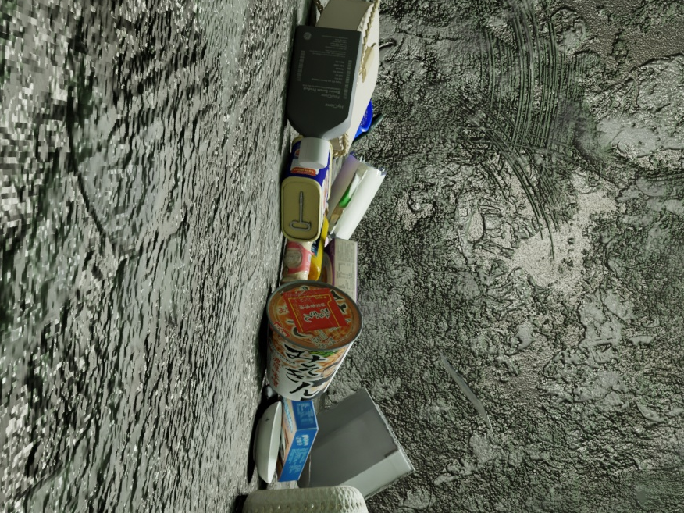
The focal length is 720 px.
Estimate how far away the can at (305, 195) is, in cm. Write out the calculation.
Edge pixels: (310, 137), (297, 241)
Physical size ~ 14.1 cm
Apparent size = sqrt((310 - 297)**2 + (241 - 137)**2) = 105 px
Depth = focal length * physical size / apparent size = 720 * 14.1 / 105 = 96.7 cm
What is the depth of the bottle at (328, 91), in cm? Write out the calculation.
Edge pixels: (330, 28), (312, 144)
Physical size ~ 14.7 cm
Apparent size = sqrt((330 - 312)**2 + (144 - 28)**2) = 117 px
Depth = focal length * physical size / apparent size = 720 * 14.7 / 117 = 90.5 cm
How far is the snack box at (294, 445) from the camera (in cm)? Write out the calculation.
Edge pixels: (301, 400), (294, 480)
Physical size ~ 11.3 cm
Apparent size = sqrt((301 - 294)**2 + (480 - 400)**2) = 80 px
Depth = focal length * physical size / apparent size = 720 * 11.3 / 80 = 101.7 cm
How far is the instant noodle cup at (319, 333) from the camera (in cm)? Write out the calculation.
Edge pixels: (311, 280), (311, 399)
Physical size ~ 15.5 cm
Apparent size = 399 - 280 = 119 px
Depth = focal length * physical size / apparent size = 720 * 15.5 / 119 = 93.8 cm
